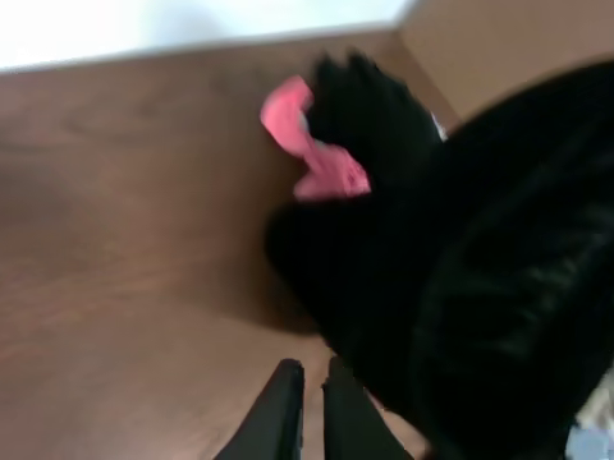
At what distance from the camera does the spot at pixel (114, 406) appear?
~0.427 meters
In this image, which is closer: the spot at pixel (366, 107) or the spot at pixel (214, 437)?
the spot at pixel (214, 437)
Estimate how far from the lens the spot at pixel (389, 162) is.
~0.682 meters
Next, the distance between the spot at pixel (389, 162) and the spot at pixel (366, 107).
~0.099 meters
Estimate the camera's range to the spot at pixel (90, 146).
~0.539 meters
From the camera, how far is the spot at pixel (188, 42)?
~0.695 meters
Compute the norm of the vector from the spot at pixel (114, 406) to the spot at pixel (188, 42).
~0.567 meters
